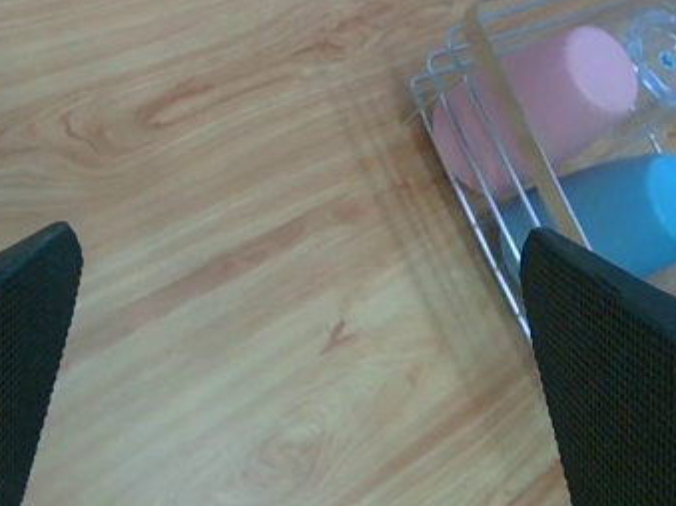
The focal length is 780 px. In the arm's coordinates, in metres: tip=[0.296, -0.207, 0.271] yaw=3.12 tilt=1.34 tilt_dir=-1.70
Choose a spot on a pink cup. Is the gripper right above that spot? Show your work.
Pink cup: at (573, 78)
Spot straight below the gripper: (65, 410)
Offset right in the picture ~ 0.212 m
Offset up in the picture ~ 0.162 m
Picture right, in the arm's axes = (cos(yaw), sin(yaw)) = (cos(3.12), sin(3.12)) = (-1.000, 0.022)
Picture up, in the arm's axes = (-sin(yaw), cos(yaw)) = (-0.022, -1.000)
Move = offset right * picture right + offset up * picture up = 0.212 * (-1.000, 0.022) + 0.162 * (-0.022, -1.000) = (-0.216, -0.157) m
Target = tip + move = (0.296, -0.207) + (-0.216, -0.157) = (0.080, -0.364) m
Distance to move = sqrt((-0.216)**2 + (-0.157)**2) = 0.267 m
Lined up (within 0.02 m)? 0.267 >= 0.02, so no
